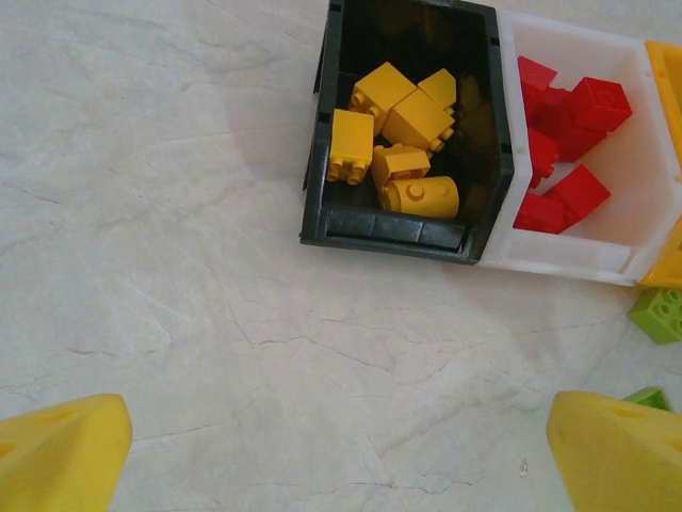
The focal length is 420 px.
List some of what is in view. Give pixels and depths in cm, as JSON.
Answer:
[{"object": "loose lime green studded brick", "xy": [663, 314], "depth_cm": 29.8}]

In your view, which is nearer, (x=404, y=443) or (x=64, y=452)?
(x=64, y=452)

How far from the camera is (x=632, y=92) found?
30.7 centimetres

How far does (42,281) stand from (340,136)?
0.693 feet

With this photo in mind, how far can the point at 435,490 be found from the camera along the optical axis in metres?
0.251

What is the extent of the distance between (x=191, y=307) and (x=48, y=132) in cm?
16.3

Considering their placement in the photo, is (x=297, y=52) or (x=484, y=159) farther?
(x=297, y=52)

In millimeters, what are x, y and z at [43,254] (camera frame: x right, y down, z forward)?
(-183, -2, 260)

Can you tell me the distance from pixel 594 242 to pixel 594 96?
0.109 metres

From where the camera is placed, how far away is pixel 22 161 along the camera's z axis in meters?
0.279

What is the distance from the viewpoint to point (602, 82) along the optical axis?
0.308m

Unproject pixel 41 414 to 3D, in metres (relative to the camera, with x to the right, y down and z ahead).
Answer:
(-0.057, 0.031, 0.081)

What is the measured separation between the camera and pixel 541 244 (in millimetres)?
277

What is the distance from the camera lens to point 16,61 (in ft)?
1.001

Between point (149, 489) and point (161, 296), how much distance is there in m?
0.109

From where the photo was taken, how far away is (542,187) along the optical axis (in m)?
0.343

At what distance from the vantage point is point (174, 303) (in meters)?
0.264

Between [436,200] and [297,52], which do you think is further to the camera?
[297,52]
